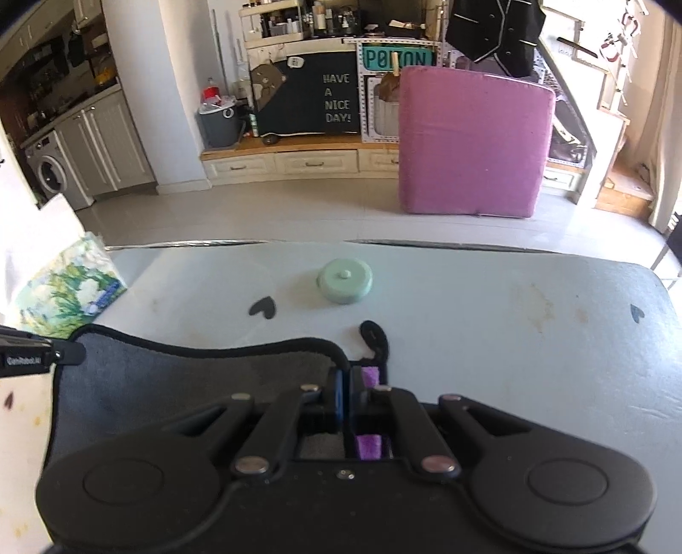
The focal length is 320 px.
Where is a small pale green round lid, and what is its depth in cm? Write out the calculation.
Pixel: (344, 281)
Opposite edges: (317, 281), (372, 281)
Size in the image = 372 - 317 = 55 px
Actual size: about 5.2 cm
Depth = focal length * actual size / size in the image = 320 * 5.2 / 55 = 30.3 cm
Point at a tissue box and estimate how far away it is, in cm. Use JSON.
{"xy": [81, 281], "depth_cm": 26.4}
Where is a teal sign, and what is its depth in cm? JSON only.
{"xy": [375, 56], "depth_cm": 121.3}
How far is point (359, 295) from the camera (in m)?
0.29
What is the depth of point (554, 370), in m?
0.23
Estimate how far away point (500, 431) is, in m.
0.07
